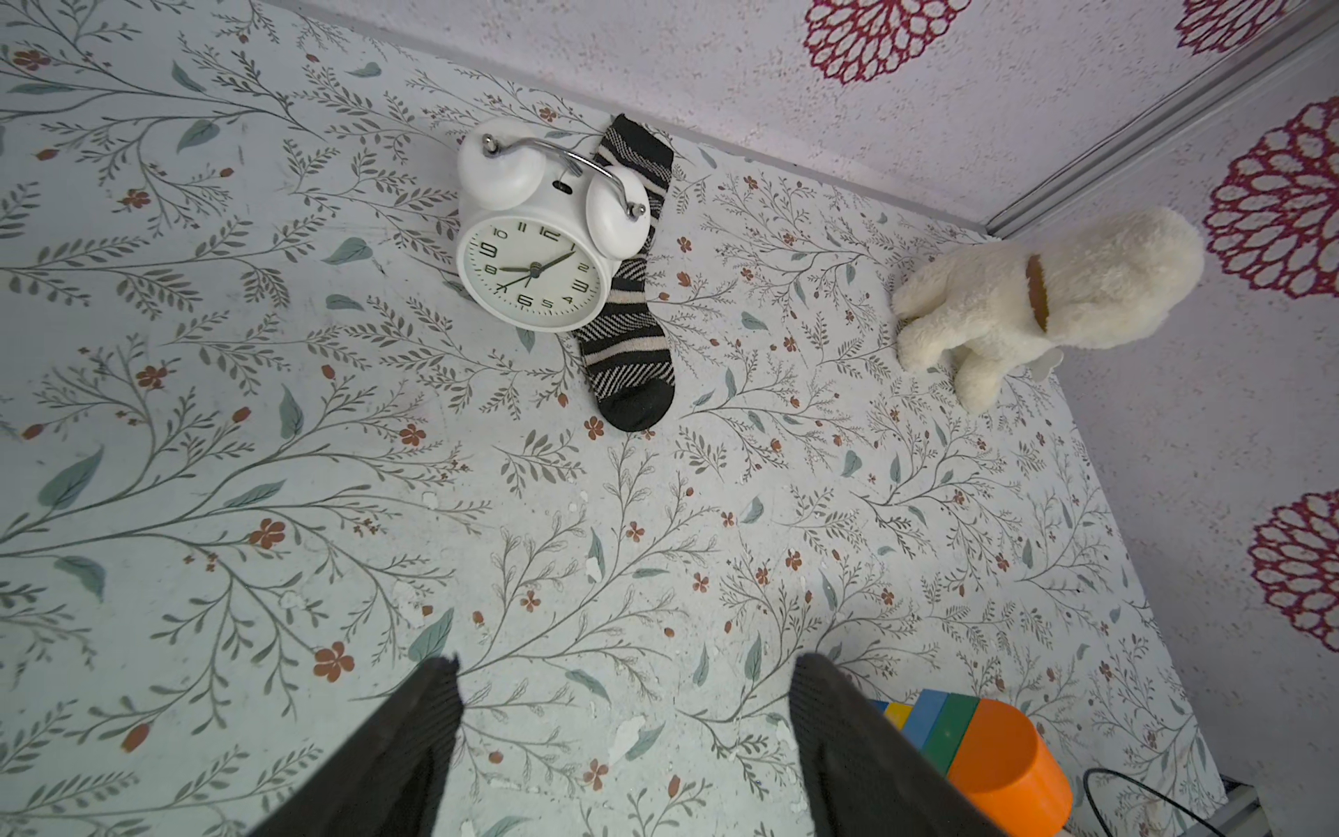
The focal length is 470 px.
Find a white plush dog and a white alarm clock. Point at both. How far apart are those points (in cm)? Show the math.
White plush dog: pixel (1011, 300), depth ≈ 47.4 cm
White alarm clock: pixel (555, 219), depth ≈ 27.1 cm
Offset in the image plane ≈ 42.8 cm
Depth offset = 47.4 - 27.1 = 20.3 cm
Straight-line distance = √(offset in the image plane² + depth offset²) = √(42.8² + 20.3²) = 47.4 cm
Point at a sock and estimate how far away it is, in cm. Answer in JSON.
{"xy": [625, 347], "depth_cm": 37.8}
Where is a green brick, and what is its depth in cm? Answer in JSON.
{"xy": [959, 704], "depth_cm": 31.0}
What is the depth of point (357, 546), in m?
0.274
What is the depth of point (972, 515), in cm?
49.7
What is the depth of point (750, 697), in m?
0.337
